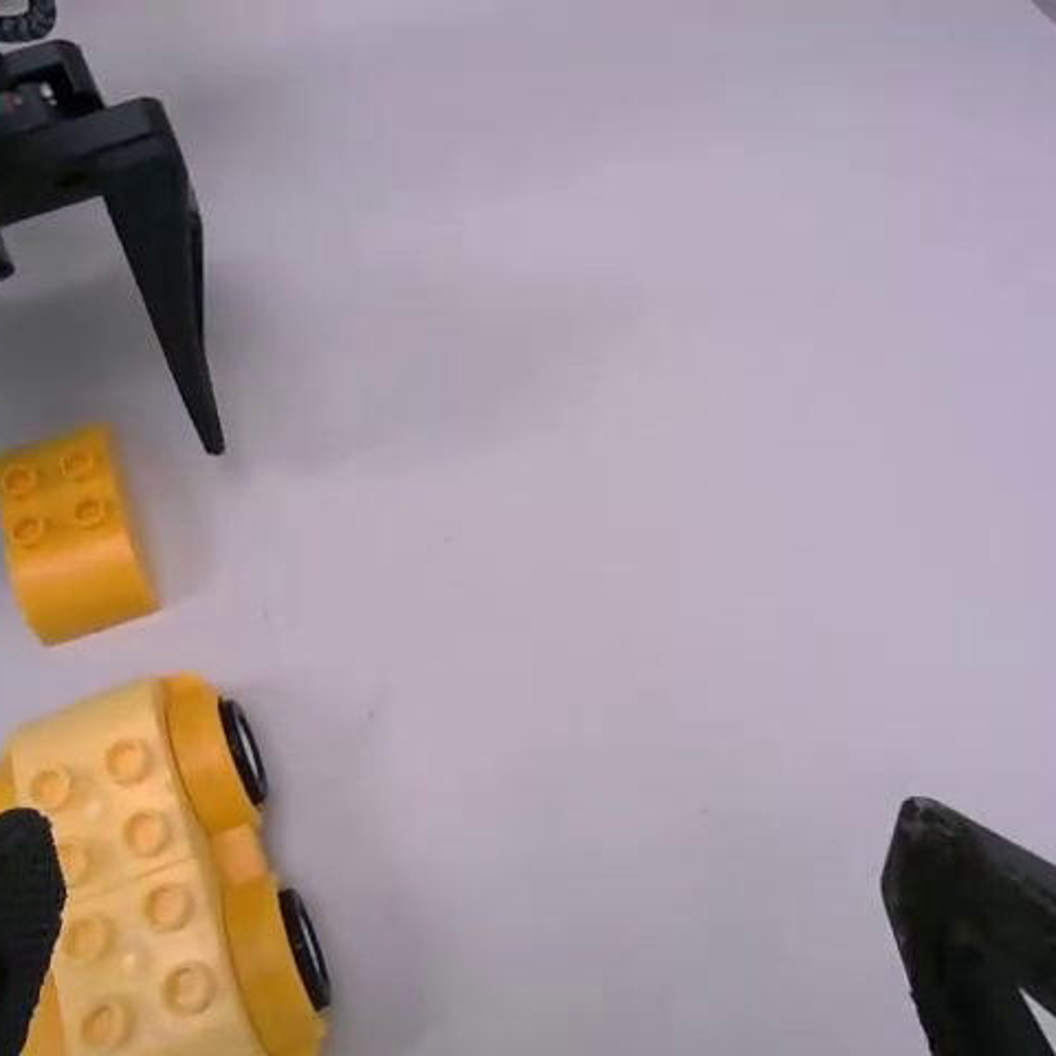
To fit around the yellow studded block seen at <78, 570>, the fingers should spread 3.3 centimetres.
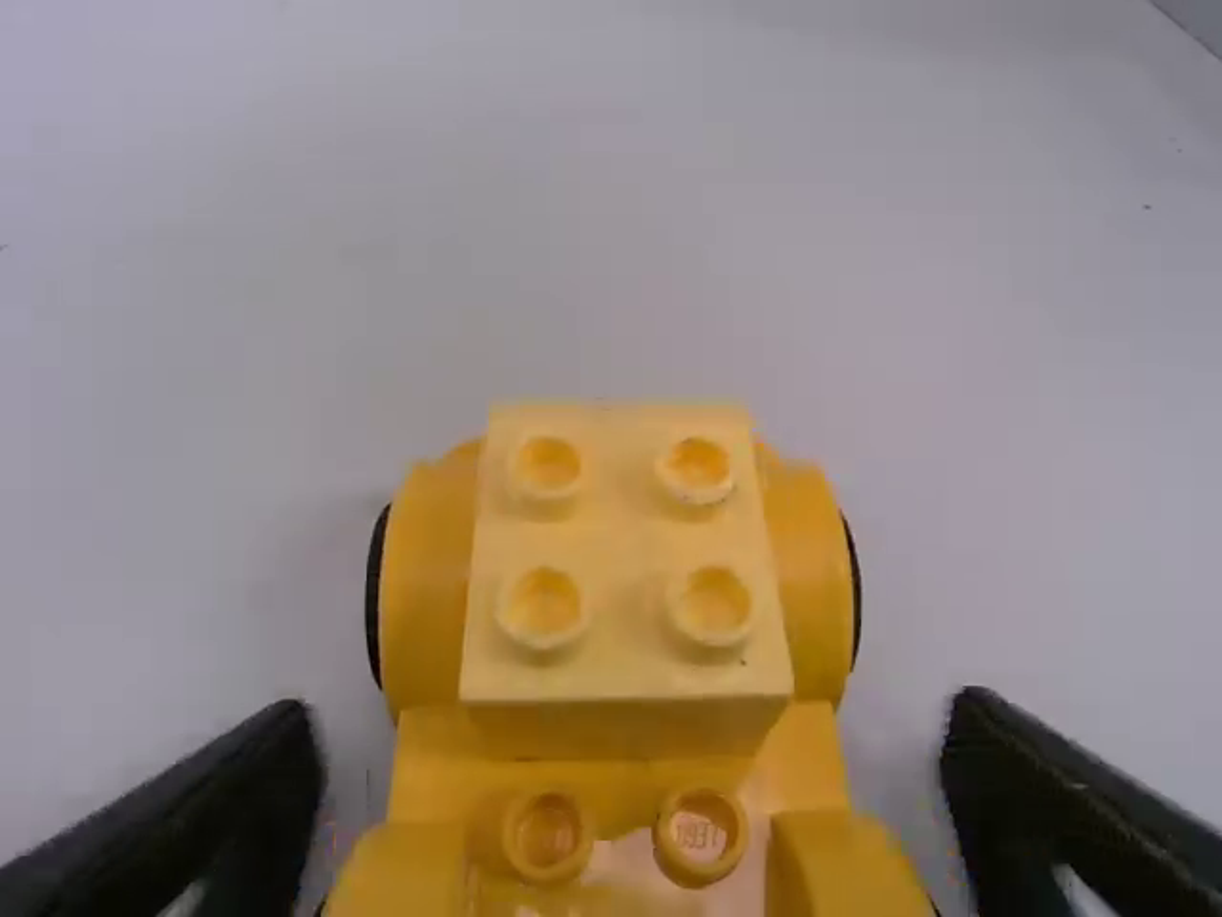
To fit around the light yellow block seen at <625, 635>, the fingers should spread 3.1 centimetres.
